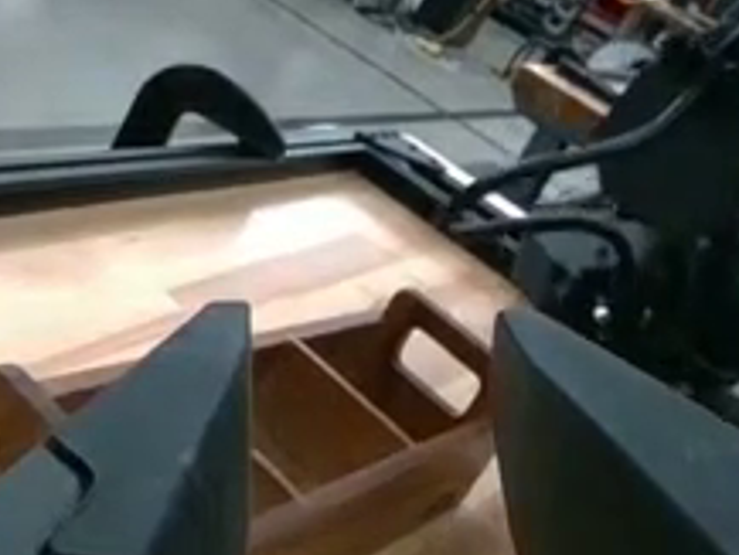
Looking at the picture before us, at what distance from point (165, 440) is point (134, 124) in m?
0.686

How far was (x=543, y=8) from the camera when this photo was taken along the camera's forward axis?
4431 mm

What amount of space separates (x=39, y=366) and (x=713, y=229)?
0.263 metres

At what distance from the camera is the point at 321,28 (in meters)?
4.365

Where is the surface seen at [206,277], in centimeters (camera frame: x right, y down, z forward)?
(-8.6, -0.1, 57.7)

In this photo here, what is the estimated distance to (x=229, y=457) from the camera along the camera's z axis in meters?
0.089

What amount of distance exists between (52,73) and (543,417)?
287.0 centimetres

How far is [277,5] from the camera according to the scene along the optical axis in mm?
4315

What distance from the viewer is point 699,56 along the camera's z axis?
16.32 inches

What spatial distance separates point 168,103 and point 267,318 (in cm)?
22.4

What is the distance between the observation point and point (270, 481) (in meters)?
0.379

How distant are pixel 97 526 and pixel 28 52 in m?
2.958

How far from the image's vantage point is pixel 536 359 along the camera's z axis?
0.316 feet

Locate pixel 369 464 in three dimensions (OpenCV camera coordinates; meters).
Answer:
(-0.001, 0.073, 0.446)

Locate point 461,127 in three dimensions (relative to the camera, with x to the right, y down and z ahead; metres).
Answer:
(0.301, -0.506, 3.702)

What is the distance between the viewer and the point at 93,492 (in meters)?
0.069

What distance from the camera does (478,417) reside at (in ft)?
1.640
